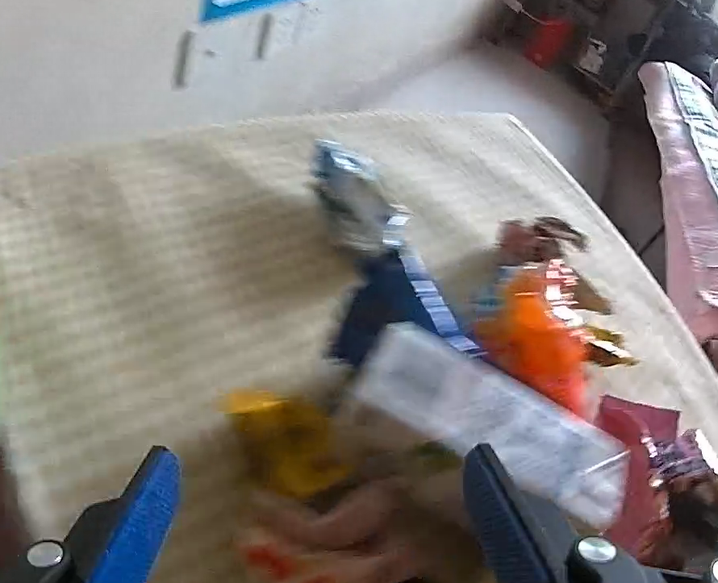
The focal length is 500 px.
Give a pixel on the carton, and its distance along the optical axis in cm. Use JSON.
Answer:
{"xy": [490, 425], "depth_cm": 16.2}

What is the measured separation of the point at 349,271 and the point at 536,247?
0.416 feet

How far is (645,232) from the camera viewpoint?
1.13 m

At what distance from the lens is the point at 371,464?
181 millimetres

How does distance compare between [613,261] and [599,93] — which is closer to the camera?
[613,261]

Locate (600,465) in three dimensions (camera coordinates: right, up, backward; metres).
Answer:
(0.093, -0.064, -0.164)

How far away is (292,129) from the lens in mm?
369

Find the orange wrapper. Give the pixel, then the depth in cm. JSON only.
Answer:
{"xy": [537, 335], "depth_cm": 20.9}

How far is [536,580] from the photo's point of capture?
68mm

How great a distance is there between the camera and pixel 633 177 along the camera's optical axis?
56.93 inches

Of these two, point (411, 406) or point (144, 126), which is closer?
point (411, 406)

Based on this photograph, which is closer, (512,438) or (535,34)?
(512,438)

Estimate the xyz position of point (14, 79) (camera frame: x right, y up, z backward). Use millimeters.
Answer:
(-322, 212, -359)

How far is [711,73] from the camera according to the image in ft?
4.71

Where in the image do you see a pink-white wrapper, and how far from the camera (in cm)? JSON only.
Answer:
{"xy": [327, 544], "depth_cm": 16.9}

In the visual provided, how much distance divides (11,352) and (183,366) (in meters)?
0.09

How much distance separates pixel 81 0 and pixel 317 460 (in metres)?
0.47

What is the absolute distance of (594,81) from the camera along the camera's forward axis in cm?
202.9

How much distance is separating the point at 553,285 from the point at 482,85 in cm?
166.0

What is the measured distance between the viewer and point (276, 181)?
326mm
